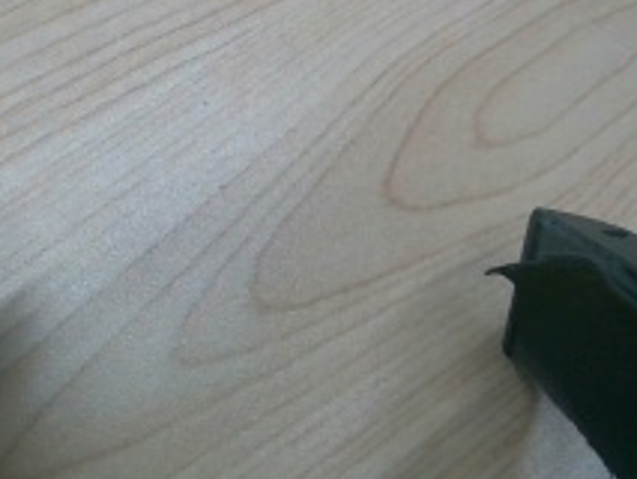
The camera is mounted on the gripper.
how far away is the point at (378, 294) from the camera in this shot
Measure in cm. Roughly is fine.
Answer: 11cm
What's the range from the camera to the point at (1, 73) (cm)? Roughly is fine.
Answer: 11cm
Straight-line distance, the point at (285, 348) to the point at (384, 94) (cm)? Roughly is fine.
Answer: 5cm
